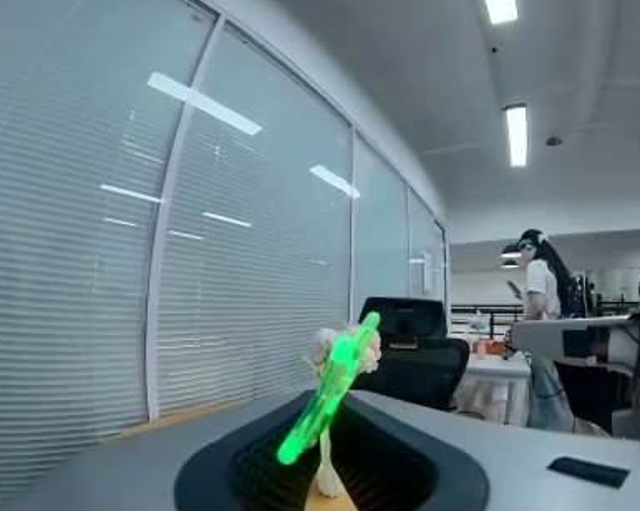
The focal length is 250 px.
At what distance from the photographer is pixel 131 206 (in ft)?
2.164

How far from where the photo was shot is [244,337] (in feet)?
3.019

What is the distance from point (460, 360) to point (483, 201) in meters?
4.125

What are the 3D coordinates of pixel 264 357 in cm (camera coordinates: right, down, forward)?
(-23.3, 42.3, 98.3)

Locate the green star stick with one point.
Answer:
(330, 403)

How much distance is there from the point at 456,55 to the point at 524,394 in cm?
306.3

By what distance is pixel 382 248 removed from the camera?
1950 mm

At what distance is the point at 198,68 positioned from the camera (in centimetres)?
82.8

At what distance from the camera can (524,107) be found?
1.761 metres

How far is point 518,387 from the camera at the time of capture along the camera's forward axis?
3.582 feet

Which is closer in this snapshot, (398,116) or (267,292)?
(267,292)

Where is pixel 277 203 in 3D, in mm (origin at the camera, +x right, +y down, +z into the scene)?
(-192, -238, 1121)

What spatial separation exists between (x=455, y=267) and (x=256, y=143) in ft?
15.491

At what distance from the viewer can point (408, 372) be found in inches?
33.97

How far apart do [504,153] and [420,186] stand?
1794mm

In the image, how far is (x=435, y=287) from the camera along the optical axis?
3.396 meters

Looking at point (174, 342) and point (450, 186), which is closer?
point (174, 342)

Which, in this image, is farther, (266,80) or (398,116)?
(398,116)
